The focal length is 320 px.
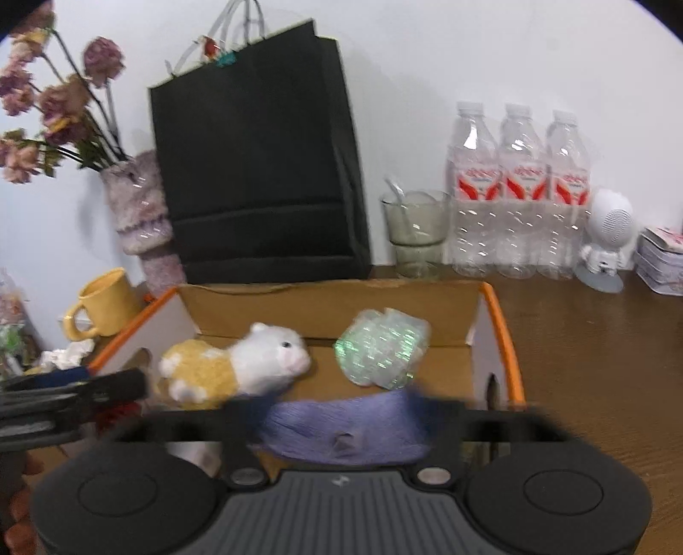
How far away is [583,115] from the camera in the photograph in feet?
0.899

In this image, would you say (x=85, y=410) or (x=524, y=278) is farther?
(x=524, y=278)

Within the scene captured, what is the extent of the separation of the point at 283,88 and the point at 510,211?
0.294 meters

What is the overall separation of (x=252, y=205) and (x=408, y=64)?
0.268 meters

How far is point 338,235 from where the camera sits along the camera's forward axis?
0.338 meters

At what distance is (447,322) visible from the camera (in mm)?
278

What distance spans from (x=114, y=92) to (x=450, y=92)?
599 millimetres

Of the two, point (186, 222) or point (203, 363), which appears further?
point (186, 222)

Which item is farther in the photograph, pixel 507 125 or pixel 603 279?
pixel 603 279

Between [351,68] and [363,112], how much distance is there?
0.217 ft

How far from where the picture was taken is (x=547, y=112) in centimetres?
29.3

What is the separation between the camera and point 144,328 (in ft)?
0.935

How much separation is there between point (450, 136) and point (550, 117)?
0.147m

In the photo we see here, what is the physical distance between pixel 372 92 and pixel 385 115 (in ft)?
0.120

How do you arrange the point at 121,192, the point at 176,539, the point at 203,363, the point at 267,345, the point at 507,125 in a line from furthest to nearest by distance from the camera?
the point at 121,192 → the point at 507,125 → the point at 267,345 → the point at 203,363 → the point at 176,539

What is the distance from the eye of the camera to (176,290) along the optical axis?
0.332 m

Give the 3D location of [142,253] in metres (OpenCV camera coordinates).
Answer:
(-0.312, -0.082, 0.419)

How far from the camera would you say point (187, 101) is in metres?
0.295

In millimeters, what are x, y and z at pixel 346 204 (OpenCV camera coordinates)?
(4, -106, 319)

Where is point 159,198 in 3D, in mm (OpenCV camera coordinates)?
(-272, -161, 396)

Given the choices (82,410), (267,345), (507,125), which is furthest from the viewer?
(507,125)

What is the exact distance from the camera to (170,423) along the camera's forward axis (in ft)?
0.242

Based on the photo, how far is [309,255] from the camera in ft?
1.191
